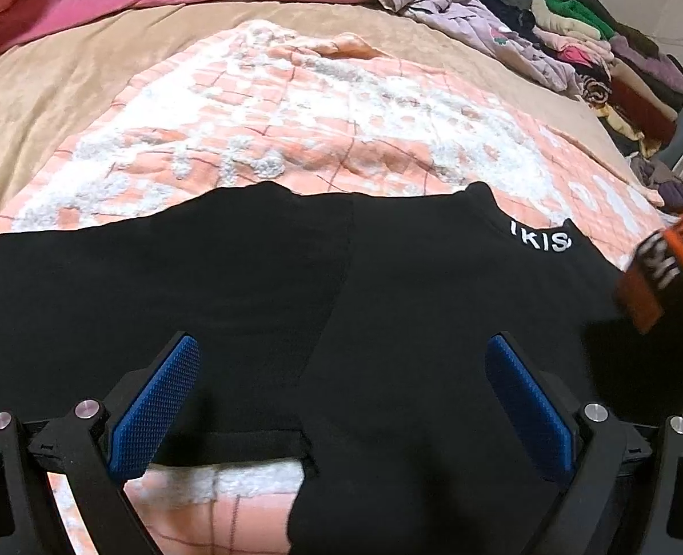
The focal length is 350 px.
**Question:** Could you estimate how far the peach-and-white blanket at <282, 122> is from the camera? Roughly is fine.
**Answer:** Around 29 centimetres.

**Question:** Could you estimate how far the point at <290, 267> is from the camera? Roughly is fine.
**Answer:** Around 19 centimetres.

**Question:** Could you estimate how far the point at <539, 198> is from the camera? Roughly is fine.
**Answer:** Around 36 centimetres.

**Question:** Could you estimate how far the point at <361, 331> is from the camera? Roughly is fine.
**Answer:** Around 19 centimetres.

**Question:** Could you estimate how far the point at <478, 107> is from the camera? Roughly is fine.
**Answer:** Around 44 centimetres.

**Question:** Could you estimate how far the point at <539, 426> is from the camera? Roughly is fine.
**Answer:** Around 8 centimetres.

